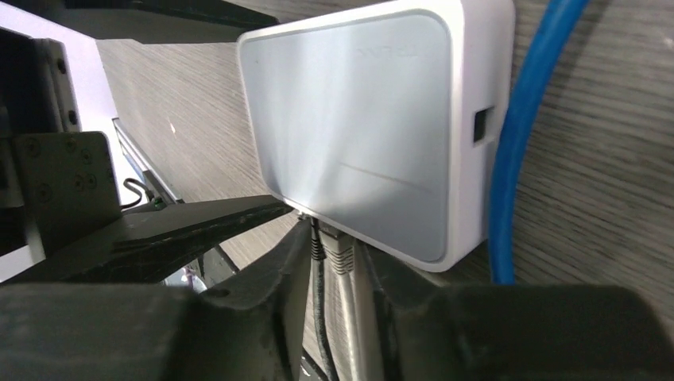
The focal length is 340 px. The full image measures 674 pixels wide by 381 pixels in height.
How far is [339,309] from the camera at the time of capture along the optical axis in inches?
7.58

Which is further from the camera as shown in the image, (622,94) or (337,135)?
(337,135)

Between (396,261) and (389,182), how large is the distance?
0.023 metres

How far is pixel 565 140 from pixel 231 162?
213mm

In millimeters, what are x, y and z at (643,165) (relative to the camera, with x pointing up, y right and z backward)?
(5, 63, -70)

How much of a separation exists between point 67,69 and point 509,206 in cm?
17.0

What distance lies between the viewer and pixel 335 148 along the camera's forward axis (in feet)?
0.356

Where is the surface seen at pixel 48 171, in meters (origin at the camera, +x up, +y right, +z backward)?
(0.007, -0.098, -0.115)

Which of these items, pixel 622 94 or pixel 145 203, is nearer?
pixel 622 94

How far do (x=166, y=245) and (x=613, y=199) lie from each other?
12.7 cm

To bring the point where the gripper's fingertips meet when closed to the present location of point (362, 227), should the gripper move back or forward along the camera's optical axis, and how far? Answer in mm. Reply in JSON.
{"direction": "back", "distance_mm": 38}

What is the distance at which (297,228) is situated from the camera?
0.135 meters

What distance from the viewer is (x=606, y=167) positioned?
0.075 m

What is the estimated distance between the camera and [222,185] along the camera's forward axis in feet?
0.916

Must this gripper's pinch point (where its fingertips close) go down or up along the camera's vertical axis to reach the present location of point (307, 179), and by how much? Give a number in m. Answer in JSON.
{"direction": "up", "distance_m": 0.021}

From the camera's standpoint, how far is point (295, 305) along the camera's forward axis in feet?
0.337

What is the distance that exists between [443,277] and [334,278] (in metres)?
0.075

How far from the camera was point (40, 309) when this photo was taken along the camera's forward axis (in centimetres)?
3.3

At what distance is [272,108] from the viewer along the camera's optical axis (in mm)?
131

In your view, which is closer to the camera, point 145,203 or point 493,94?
point 493,94

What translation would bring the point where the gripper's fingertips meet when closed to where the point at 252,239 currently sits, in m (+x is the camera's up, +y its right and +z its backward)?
(-0.020, -0.065, -0.119)

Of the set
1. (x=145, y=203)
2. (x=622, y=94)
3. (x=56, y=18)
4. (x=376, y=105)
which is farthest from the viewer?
(x=145, y=203)

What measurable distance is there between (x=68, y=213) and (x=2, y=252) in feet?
0.067

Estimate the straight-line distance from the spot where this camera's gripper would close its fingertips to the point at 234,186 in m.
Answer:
0.134

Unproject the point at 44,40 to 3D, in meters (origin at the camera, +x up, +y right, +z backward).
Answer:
(0.058, -0.112, -0.130)

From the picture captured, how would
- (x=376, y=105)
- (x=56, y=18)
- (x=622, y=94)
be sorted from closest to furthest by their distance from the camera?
(x=622, y=94), (x=376, y=105), (x=56, y=18)

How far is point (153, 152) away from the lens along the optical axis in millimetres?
458
